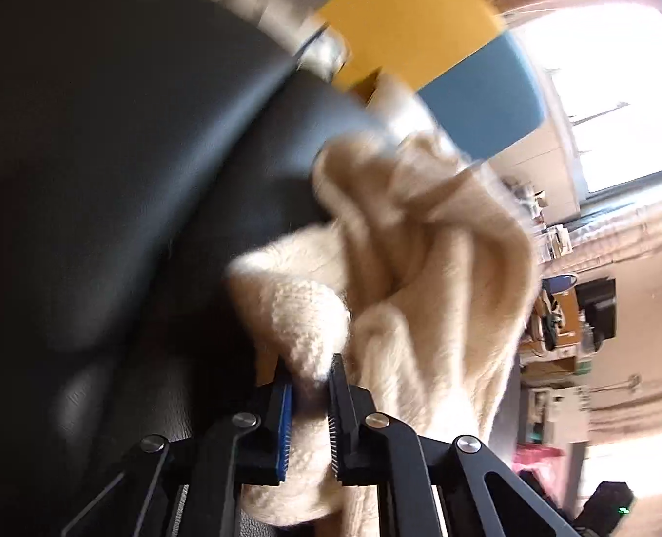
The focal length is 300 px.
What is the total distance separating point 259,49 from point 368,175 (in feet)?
0.598

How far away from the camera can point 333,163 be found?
23.9 centimetres

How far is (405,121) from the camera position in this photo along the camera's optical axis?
0.684m

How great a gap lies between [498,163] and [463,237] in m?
1.319

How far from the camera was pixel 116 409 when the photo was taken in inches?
3.97

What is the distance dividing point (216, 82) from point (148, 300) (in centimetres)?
17.4

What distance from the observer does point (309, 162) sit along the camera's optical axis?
0.252 m

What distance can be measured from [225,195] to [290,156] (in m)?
0.079

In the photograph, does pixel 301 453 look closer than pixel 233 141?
Yes

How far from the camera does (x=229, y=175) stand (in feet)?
0.616

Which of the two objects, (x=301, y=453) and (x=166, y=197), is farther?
(x=166, y=197)

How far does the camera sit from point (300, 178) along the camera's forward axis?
0.774ft

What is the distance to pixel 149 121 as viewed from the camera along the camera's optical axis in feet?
0.457

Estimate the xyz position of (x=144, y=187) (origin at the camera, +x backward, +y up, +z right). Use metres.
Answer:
(-0.133, 0.045, -0.098)

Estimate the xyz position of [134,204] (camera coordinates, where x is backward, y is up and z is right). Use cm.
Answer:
(-12.7, 3.4, -9.9)

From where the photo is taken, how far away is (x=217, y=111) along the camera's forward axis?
18.6 cm

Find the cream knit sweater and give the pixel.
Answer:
(425, 291)

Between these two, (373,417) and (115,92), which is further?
(115,92)
